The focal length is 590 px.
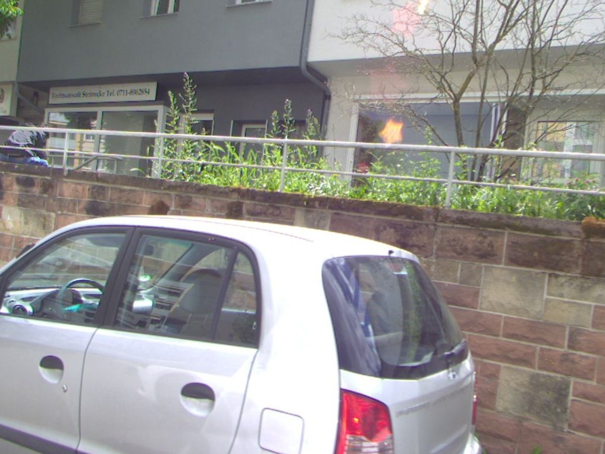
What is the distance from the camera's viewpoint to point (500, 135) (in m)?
5.48

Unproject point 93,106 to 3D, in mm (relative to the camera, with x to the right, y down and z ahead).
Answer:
(-5077, -2804, 14764)

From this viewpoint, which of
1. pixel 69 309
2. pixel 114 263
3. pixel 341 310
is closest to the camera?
pixel 341 310

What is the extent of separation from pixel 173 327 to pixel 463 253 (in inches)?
82.6

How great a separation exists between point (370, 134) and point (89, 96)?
7.43m

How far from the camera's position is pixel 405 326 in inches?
125

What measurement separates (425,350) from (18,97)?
1530 cm

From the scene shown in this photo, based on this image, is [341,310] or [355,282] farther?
[355,282]

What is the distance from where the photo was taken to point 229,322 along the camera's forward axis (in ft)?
12.2

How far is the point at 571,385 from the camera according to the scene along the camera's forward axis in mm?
3615

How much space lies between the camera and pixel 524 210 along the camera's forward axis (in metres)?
4.17

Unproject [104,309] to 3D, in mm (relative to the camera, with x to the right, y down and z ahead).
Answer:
(-1213, 490, 3658)

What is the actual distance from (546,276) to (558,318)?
0.88ft

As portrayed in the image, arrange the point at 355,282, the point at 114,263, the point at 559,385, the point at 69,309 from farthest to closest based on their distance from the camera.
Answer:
the point at 559,385
the point at 69,309
the point at 114,263
the point at 355,282

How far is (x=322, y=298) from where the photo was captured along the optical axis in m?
2.17

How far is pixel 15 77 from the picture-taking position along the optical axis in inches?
624

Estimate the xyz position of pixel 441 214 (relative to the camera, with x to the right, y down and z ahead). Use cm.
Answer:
(100, -8, 417)

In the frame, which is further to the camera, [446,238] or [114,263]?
[446,238]

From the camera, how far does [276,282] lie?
2280 mm

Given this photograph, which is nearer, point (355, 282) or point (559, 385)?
point (355, 282)

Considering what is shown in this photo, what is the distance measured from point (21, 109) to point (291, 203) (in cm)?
1479

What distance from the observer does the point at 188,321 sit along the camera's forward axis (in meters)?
4.13

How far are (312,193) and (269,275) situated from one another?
275 centimetres
